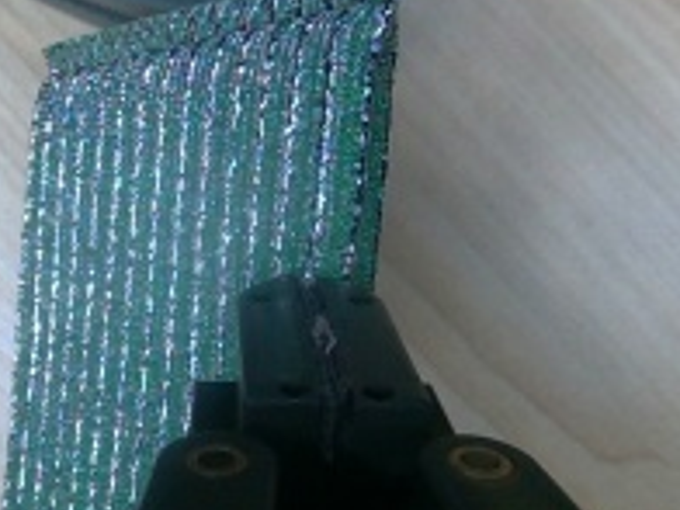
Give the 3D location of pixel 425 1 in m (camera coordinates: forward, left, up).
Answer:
(0.215, -0.022, 0.068)

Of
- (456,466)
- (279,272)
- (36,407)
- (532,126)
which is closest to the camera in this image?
(456,466)

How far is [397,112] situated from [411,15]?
0.086ft

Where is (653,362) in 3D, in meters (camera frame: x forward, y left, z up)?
(0.225, -0.087, -0.031)

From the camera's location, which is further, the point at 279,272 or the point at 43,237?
the point at 43,237

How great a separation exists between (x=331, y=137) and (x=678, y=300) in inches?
5.56

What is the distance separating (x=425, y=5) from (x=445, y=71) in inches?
0.73

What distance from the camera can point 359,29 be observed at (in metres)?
0.122

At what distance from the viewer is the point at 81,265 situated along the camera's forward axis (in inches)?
6.40

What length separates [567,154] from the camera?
0.220 meters

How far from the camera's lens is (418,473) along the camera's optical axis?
0.073 metres

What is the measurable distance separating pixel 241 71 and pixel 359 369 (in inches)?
2.89

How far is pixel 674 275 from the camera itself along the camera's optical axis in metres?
0.224

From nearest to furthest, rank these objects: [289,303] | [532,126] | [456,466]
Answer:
[456,466]
[289,303]
[532,126]

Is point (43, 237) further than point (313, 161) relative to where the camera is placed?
Yes

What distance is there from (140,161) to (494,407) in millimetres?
123

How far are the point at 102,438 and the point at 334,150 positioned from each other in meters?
0.083

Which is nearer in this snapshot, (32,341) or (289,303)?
(289,303)

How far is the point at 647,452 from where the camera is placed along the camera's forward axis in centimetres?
22.5

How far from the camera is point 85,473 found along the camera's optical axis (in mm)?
159

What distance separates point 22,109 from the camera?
0.666ft

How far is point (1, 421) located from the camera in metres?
0.204

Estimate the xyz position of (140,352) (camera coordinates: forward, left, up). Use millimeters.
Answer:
(155, 42, -21)
